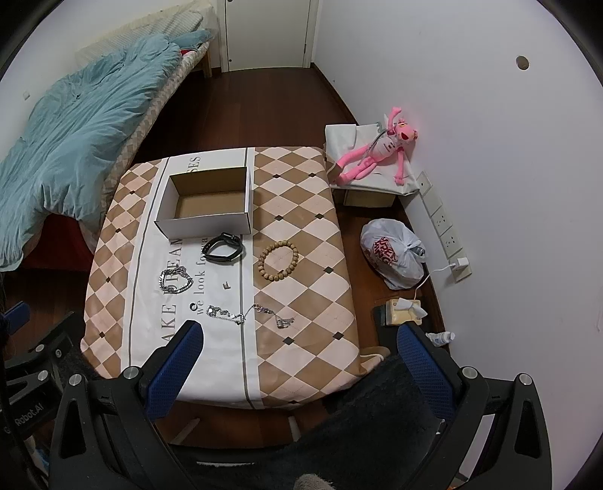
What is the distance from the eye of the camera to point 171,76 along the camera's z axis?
2.722ft

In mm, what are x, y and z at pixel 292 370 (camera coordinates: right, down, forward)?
(-12, 186, 347)

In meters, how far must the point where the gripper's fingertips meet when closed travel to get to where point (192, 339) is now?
0.061

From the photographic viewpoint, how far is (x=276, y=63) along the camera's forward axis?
1.794m

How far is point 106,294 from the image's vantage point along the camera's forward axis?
0.360 m

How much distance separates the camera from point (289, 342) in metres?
0.367

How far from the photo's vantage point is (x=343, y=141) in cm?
98.3

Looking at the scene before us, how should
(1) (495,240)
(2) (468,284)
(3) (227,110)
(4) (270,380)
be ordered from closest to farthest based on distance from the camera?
(4) (270,380) → (1) (495,240) → (2) (468,284) → (3) (227,110)

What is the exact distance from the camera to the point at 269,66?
5.961ft

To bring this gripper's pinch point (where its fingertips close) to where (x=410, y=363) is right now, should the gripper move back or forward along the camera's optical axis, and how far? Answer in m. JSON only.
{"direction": "back", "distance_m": 0.038}

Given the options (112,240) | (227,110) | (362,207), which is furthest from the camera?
(227,110)

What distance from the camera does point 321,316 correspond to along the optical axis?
0.389 meters

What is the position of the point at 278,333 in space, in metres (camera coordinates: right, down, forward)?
(-0.036, 0.129, 0.371)

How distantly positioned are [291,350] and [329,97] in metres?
1.909

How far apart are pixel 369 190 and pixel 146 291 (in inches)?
32.85

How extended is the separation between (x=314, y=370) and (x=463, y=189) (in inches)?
27.39

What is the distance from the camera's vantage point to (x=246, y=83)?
1620 millimetres

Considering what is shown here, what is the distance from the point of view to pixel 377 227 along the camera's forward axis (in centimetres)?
89.5

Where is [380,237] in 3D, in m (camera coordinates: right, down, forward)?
(0.300, -0.070, 0.833)

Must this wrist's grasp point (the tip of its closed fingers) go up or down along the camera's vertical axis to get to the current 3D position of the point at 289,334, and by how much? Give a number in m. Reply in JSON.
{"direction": "down", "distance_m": 0.094}

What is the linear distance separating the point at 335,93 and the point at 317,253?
1.675 m

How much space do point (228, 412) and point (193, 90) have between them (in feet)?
7.755

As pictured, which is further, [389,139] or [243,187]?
[389,139]

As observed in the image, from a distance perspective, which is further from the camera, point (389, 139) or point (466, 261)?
point (389, 139)

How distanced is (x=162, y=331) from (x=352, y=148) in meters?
1.032

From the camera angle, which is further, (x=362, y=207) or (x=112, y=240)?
(x=362, y=207)

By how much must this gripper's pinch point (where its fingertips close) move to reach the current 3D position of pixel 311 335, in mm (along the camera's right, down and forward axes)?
(18, 96, 245)
